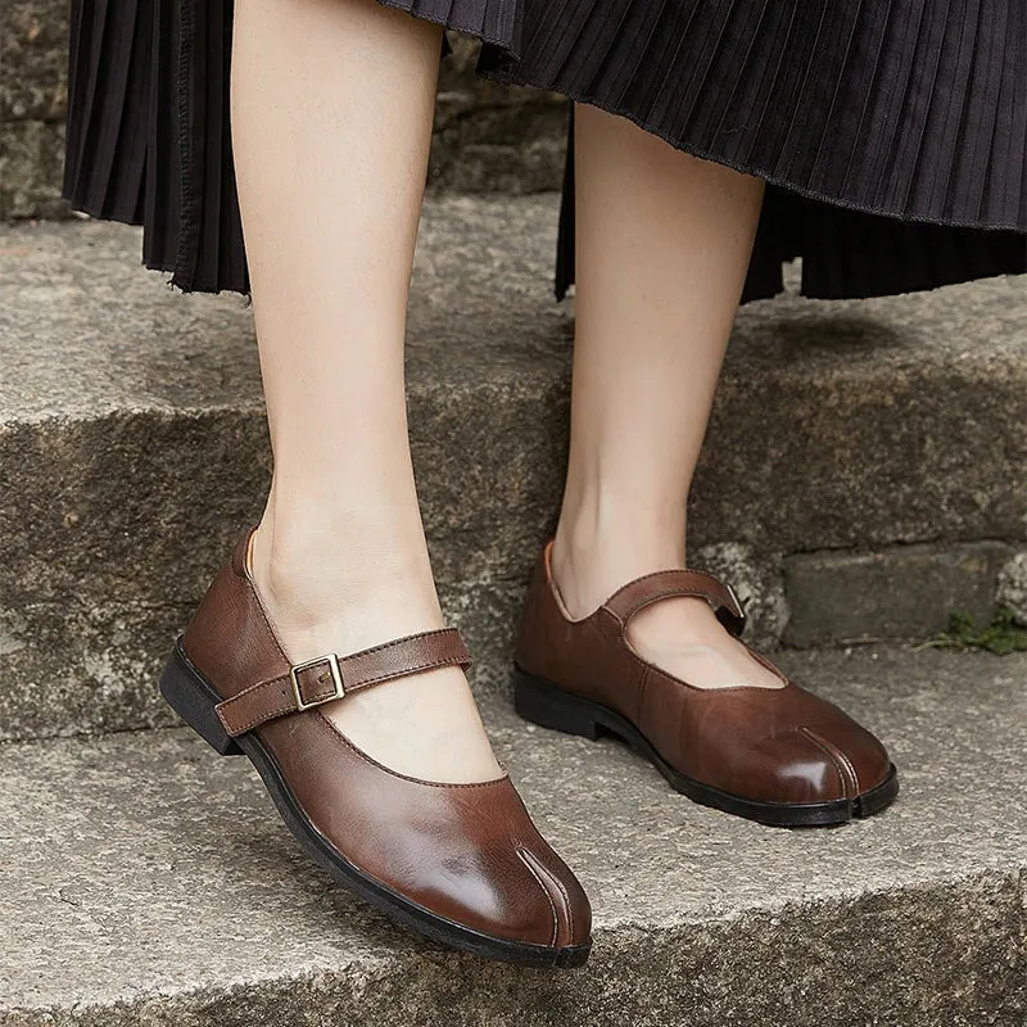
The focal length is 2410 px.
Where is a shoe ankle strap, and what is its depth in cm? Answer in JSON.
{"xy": [340, 677], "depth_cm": 105.8}
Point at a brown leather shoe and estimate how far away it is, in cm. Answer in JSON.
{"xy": [369, 802], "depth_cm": 104.2}
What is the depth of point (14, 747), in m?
1.246
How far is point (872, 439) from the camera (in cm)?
138.6
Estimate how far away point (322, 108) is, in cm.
102.9
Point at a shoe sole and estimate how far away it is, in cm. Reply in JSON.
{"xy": [322, 850], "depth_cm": 104.9}
